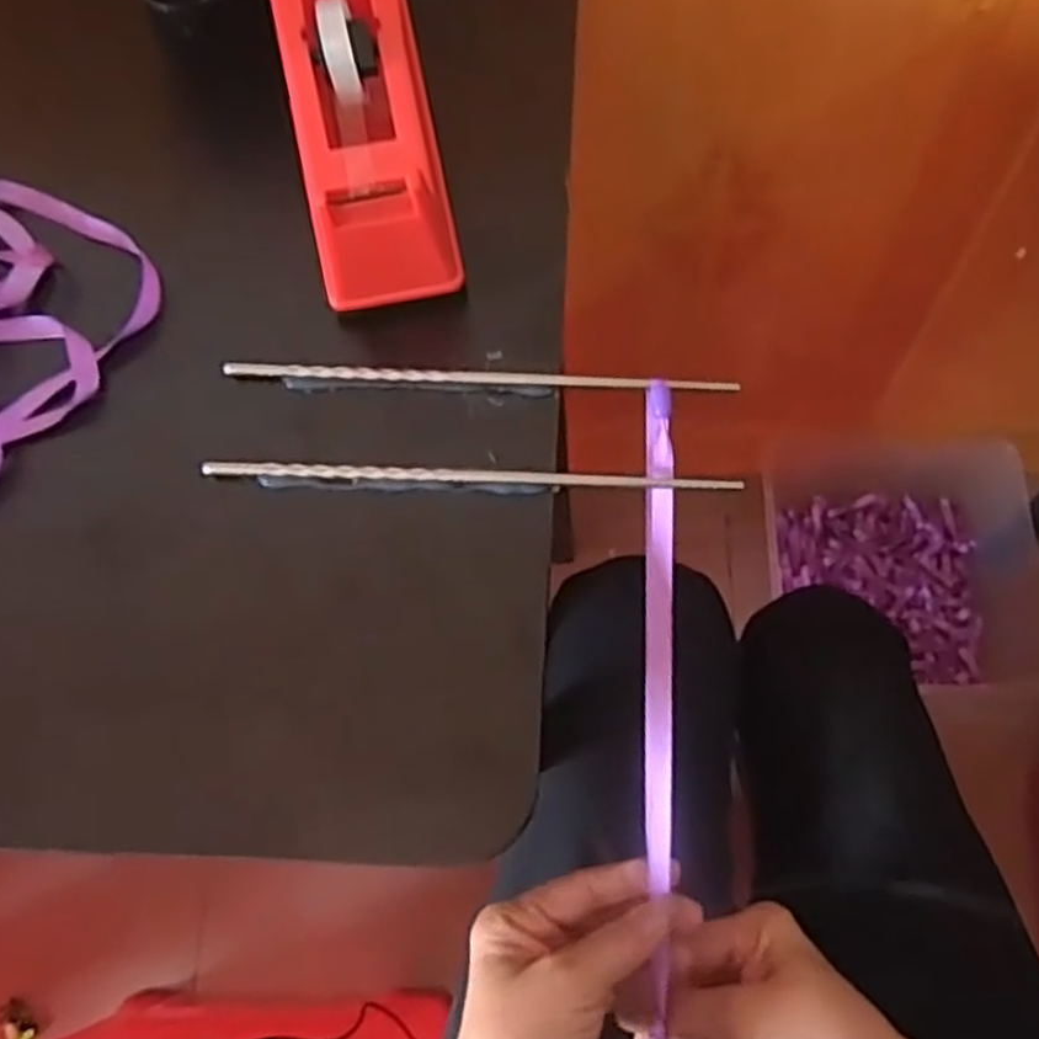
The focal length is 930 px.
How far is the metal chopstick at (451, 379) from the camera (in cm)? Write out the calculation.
Opposite edges: (222, 372), (740, 388)
True size ≈ 22.6 cm
Size in pixels = sqrt((740 - 222)^2 + (388 - 372)^2) = 518 px
Depth = focal length * true size / size in pixels = 930 * 22.6 / 518 = 40.6 cm
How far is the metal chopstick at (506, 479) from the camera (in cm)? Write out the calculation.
Opposite edges: (202, 472), (743, 489)
True size ≈ 22.6 cm
Size in pixels = sqrt((743 - 202)^2 + (489 - 472)^2) = 541 px
Depth = focal length * true size / size in pixels = 930 * 22.6 / 541 = 38.9 cm
